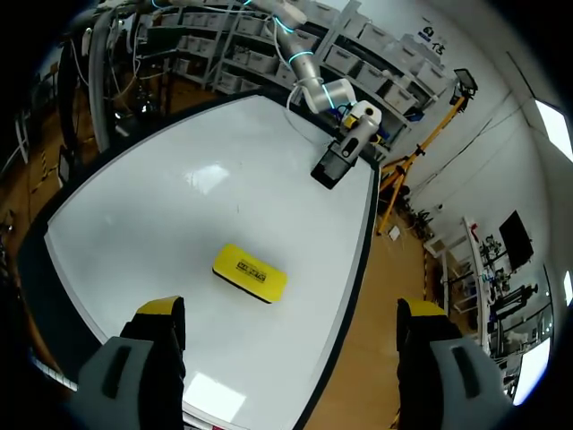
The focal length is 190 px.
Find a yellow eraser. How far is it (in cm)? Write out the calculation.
Pixel: (252, 275)
Opposite edges: (217, 255), (282, 292)
Apparent size = √((282 − 217)² + (292 − 255)²) = 75 px
True size ≈ 10.9 cm
Depth = focal length × true size ÷ apparent size = 190 × 10.9 ÷ 75 = 27.6 cm
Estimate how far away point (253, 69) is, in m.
1.64
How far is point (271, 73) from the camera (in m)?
1.69
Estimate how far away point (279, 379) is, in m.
0.21
